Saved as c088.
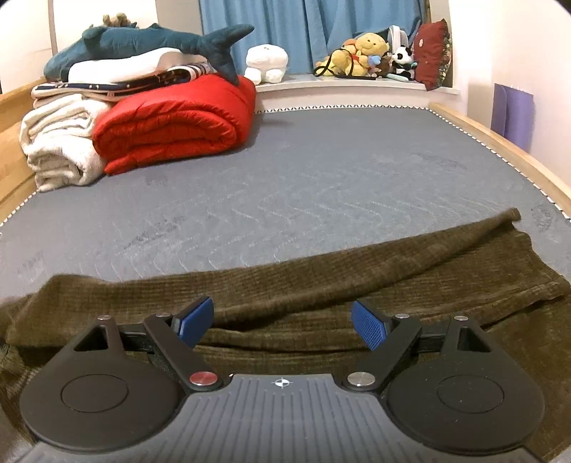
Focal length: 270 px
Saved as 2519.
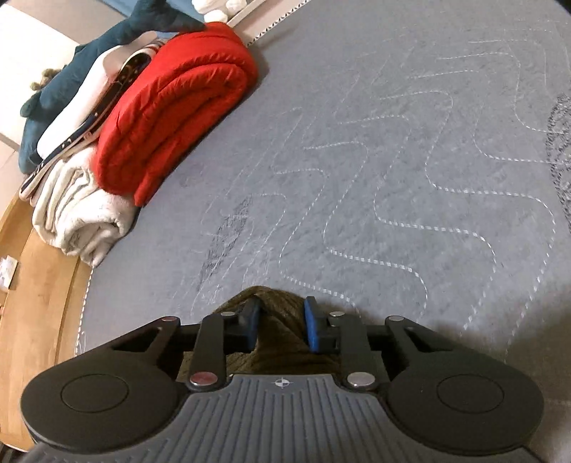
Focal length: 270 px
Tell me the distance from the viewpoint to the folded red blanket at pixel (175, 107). ~577 mm
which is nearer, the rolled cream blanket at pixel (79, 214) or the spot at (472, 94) the spot at (472, 94)
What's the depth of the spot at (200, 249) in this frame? ~447 mm
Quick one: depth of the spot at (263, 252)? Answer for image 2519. ~339 mm
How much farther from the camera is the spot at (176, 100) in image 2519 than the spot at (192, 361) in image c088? 494 mm
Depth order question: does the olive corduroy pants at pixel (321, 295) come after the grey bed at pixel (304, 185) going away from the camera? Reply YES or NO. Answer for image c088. NO
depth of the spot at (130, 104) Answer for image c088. ~712 mm
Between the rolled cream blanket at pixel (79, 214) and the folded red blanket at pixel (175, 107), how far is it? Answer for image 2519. ~583 mm
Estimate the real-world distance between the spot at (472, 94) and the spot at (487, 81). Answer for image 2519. ~36 mm
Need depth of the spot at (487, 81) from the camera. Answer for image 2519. ~203 mm
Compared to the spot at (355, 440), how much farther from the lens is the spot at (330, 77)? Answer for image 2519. ~371 mm
